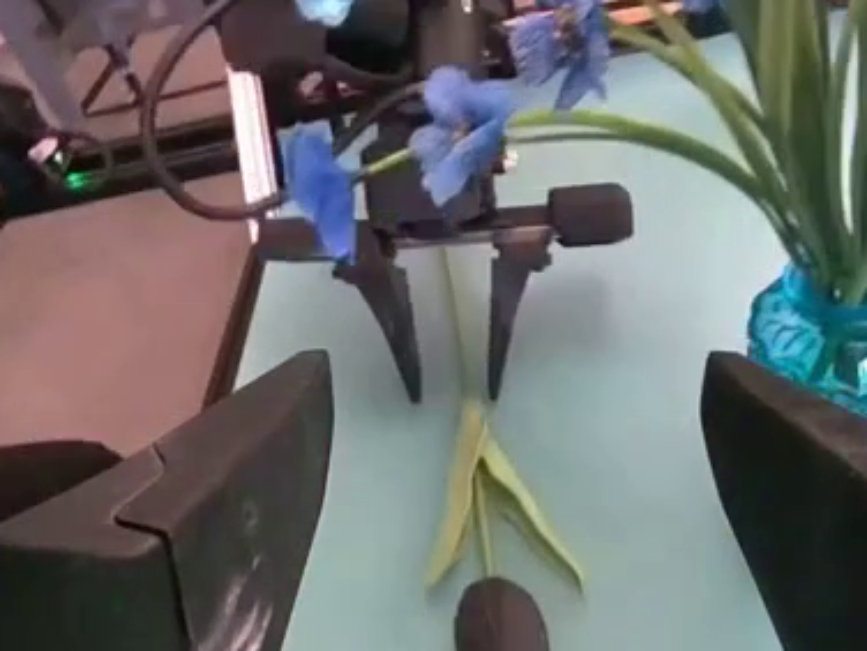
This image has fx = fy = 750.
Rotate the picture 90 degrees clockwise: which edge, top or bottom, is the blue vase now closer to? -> bottom
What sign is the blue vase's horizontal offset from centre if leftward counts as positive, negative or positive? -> negative
